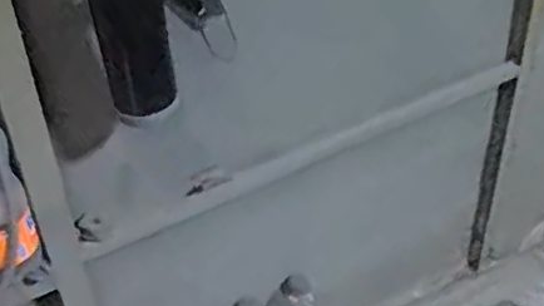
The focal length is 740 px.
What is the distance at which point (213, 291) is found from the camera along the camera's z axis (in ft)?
4.27

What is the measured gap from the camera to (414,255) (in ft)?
5.06

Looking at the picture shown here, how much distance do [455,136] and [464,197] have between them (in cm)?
16.6

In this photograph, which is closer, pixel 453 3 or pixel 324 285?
pixel 453 3

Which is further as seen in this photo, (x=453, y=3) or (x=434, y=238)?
(x=434, y=238)

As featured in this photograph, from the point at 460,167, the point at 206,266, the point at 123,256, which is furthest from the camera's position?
the point at 460,167

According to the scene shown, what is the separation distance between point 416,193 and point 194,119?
0.54 m

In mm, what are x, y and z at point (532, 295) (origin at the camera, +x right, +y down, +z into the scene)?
(535, 296, 1588)

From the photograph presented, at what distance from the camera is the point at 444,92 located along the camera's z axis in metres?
1.31

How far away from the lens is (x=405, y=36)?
1221 mm

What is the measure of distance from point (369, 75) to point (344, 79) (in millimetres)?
44

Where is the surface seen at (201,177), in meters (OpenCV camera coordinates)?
(-0.109, 0.037, 1.132)

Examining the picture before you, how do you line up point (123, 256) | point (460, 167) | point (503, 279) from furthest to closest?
point (503, 279), point (460, 167), point (123, 256)

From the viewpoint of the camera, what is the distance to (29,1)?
0.84 metres

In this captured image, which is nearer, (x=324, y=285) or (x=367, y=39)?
(x=367, y=39)

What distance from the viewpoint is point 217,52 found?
951mm

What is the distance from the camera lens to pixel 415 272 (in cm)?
156.0

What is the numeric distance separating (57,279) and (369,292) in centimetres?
69.3

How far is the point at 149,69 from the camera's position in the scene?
0.88 metres

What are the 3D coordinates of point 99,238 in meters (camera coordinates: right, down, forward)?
(-0.258, 0.129, 1.090)

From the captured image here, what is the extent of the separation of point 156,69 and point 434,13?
52.9 centimetres

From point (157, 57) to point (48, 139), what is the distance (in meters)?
0.21

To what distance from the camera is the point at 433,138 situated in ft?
4.51
